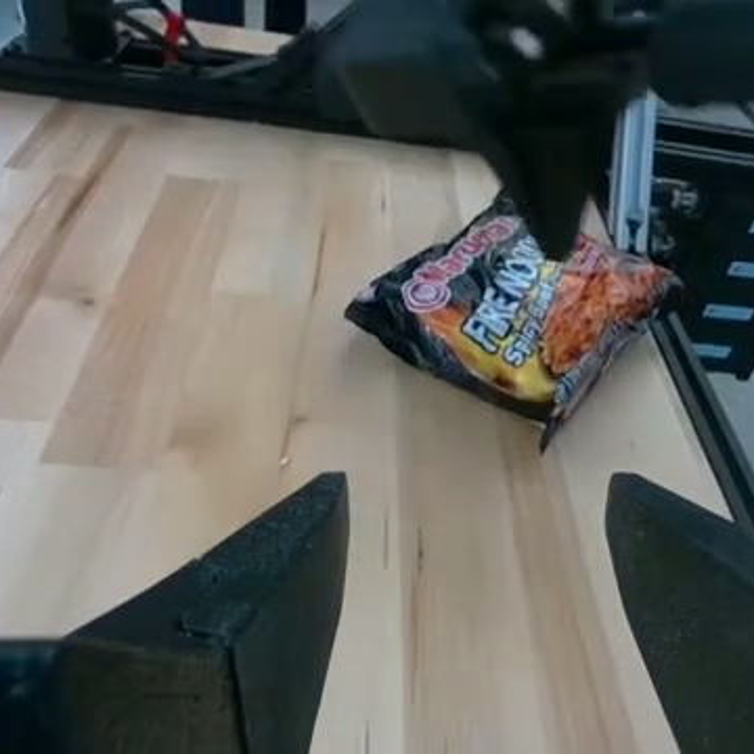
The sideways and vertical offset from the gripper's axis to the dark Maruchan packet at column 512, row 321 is 31 mm to the right and 22 mm down.
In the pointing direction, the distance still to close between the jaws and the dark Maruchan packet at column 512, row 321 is 197 mm.
